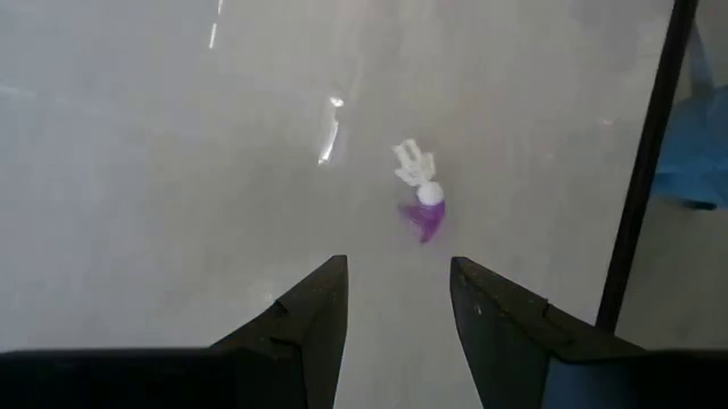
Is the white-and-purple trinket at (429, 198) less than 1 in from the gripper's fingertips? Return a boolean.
False
